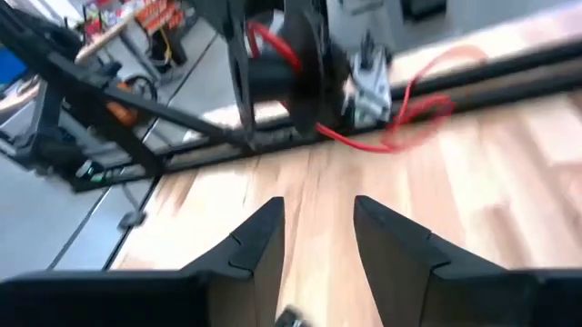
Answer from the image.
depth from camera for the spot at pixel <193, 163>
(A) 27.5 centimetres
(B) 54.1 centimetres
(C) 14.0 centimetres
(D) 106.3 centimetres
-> (B) 54.1 centimetres
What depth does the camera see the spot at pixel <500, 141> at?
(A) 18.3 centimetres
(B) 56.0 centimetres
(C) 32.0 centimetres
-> (C) 32.0 centimetres
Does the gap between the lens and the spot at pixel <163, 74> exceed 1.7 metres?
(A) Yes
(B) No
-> (A) Yes
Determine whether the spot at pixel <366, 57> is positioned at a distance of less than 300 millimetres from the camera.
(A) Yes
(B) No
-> (B) No
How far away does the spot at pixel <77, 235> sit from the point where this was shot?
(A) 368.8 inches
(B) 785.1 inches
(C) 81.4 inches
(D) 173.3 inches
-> (C) 81.4 inches
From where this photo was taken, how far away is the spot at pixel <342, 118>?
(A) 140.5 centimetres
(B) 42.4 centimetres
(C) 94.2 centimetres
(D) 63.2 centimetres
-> (B) 42.4 centimetres
